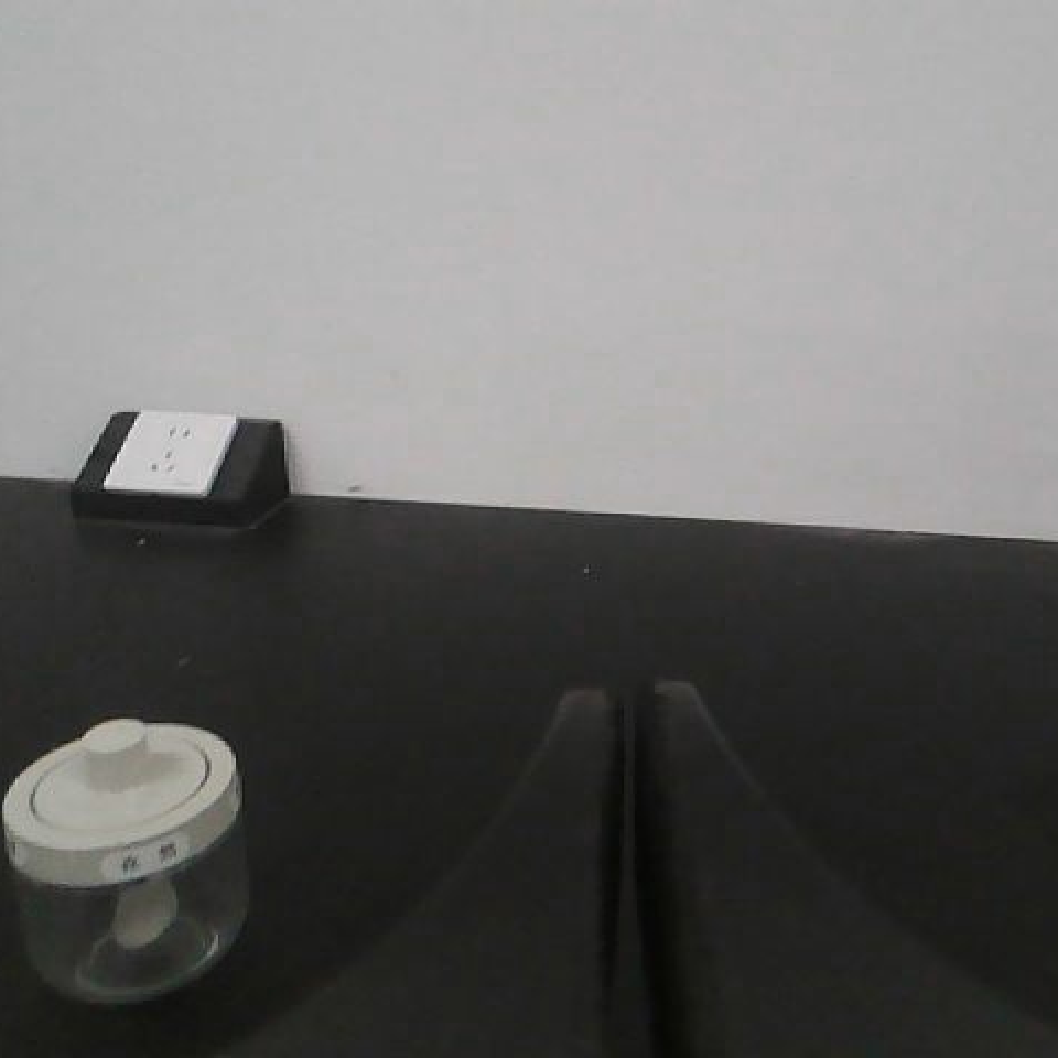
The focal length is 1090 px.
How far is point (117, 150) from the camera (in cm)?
86.8
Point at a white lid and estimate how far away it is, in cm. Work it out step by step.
Pixel: (131, 799)
Opposite edges: (101, 727), (139, 879)
Size in pixels = sqrt((139 - 101)**2 + (879 - 727)**2) = 157 px
Real size ~ 5.9 cm
Depth = focal length * real size / size in pixels = 1090 * 5.9 / 157 = 41.0 cm
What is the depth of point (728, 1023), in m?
0.062
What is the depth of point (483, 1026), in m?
0.062
